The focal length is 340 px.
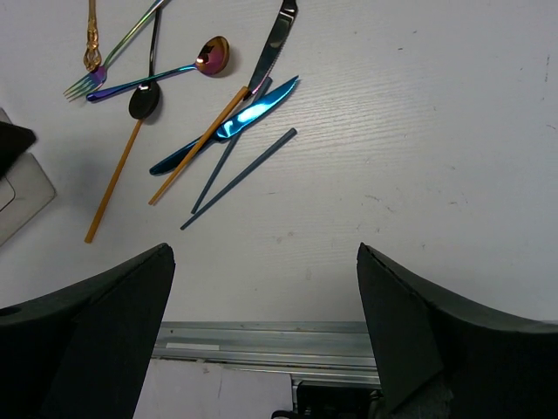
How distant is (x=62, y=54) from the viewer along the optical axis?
1.484 feet

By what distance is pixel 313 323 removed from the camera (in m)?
0.410

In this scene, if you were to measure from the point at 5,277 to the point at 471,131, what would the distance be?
0.652m

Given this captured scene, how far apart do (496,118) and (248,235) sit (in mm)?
298

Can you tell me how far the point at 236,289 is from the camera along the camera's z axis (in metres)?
0.425

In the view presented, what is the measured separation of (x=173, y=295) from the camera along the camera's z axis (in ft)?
1.461

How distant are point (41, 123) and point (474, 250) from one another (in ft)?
1.884

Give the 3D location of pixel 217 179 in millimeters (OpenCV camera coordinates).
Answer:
(-76, -43, 419)

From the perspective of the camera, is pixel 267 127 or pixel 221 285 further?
pixel 221 285

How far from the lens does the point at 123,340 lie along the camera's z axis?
10.3 cm

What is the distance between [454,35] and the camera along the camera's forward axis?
0.352 m

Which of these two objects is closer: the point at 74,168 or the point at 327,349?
the point at 327,349

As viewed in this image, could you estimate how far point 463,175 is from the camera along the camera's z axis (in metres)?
0.361

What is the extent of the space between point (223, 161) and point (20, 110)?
1.025ft

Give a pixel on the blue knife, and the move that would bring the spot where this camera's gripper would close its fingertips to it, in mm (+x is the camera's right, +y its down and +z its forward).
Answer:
(242, 115), offset (-37, -133, 252)

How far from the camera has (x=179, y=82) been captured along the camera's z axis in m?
0.420

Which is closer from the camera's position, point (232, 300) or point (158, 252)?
point (158, 252)

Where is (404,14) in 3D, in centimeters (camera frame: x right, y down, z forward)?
(13.4, -21.3, 36.0)
